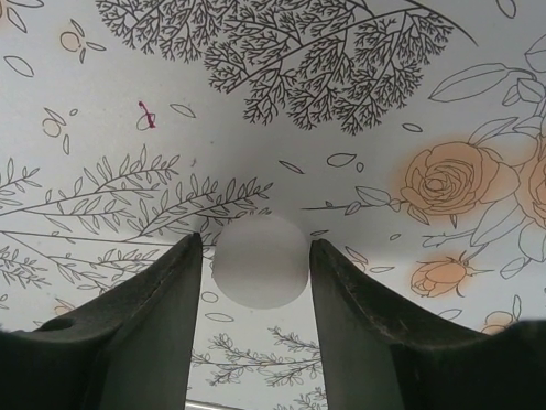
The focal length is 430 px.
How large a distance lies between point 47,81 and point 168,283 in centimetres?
7.2

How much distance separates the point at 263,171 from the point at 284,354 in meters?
0.087

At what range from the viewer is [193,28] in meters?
0.112

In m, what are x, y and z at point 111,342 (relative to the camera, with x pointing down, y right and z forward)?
(0.020, -0.023, 0.062)

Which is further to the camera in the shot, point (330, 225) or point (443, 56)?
point (330, 225)

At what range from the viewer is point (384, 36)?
0.111 meters

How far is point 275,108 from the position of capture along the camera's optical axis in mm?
124

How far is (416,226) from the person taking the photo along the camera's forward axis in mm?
144

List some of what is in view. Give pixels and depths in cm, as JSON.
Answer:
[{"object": "whitish bottle cap", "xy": [260, 261], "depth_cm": 14.2}]

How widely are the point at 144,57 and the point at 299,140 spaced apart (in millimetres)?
50

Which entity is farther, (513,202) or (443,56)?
(513,202)

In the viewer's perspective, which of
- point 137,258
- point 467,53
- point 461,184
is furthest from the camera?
point 137,258

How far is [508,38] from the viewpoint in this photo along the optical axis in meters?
0.110

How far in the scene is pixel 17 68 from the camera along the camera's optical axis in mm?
120

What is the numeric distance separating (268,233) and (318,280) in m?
0.028

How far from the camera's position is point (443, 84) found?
118 millimetres

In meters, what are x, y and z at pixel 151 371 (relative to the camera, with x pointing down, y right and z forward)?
(0.029, -0.021, 0.076)

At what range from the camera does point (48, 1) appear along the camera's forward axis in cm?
11.0
